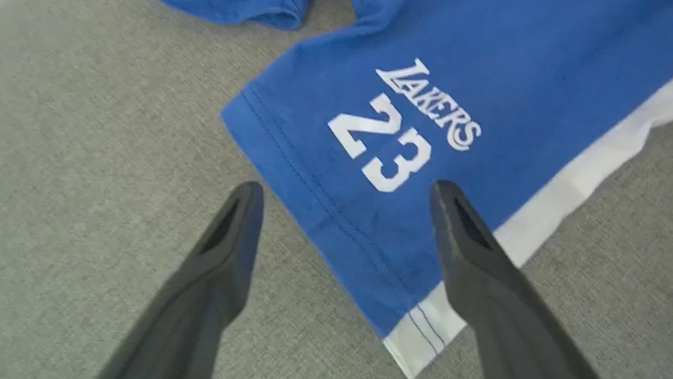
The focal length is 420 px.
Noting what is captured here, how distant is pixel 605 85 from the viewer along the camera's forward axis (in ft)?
0.590

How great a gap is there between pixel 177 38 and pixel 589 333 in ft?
0.847

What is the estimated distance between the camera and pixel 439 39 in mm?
191

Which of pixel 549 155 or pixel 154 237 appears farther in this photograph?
pixel 154 237

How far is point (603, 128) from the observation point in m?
0.179

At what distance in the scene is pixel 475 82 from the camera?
18.5 centimetres

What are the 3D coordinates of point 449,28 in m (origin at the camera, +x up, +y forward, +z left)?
(0.077, 0.191, -0.054)

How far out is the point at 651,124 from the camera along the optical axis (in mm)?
176

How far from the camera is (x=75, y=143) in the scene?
0.243 metres

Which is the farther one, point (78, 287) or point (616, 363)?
point (78, 287)

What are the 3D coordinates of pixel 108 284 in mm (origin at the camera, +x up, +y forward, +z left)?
(-46, 218, 110)

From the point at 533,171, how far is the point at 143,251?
0.618 ft

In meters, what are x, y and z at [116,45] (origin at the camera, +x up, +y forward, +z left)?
(0.087, 0.252, 0.133)

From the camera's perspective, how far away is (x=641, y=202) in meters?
0.182

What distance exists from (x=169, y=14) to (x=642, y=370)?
303 millimetres

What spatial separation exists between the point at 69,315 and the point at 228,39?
0.162 metres

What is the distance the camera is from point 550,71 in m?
0.181

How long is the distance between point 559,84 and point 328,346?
6.17 inches

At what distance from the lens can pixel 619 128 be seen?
178 millimetres

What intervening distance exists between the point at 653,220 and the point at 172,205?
227 mm
